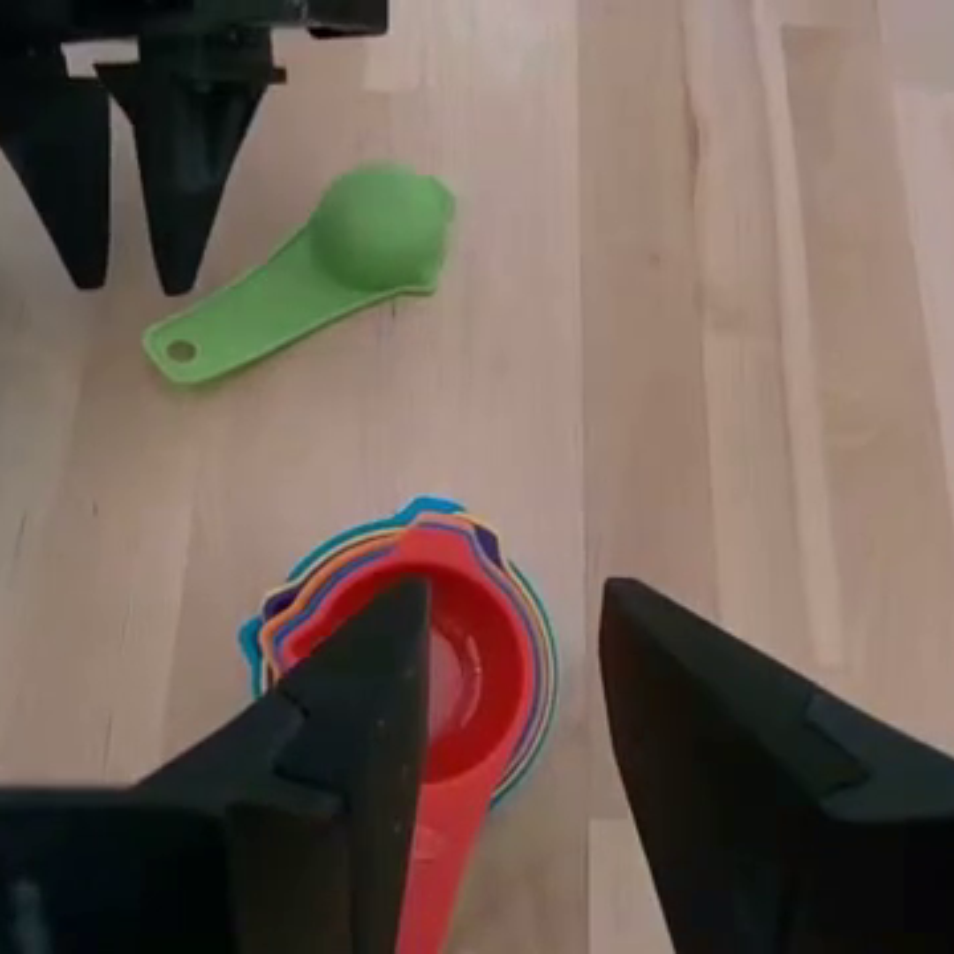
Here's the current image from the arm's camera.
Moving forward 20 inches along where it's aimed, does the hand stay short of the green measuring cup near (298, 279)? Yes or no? no
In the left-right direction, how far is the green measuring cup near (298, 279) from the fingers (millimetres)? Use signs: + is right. -62
